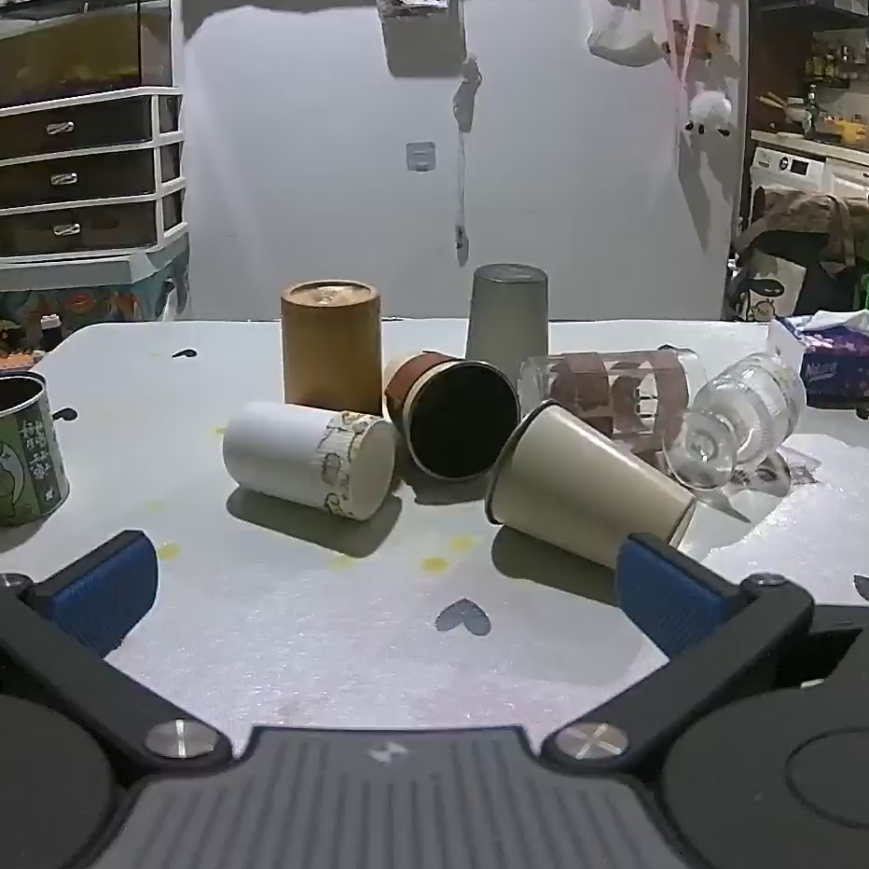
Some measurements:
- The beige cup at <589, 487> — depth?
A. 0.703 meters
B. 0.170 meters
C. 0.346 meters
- C. 0.346 meters
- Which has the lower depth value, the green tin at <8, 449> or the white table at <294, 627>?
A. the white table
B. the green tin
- A. the white table
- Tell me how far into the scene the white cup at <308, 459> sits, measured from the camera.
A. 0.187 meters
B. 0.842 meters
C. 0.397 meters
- C. 0.397 meters
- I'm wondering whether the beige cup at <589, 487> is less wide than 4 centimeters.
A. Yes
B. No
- B. No
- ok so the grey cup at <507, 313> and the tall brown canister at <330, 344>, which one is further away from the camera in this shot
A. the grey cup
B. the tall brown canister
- A. the grey cup
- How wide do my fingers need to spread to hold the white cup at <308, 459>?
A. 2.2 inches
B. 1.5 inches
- A. 2.2 inches
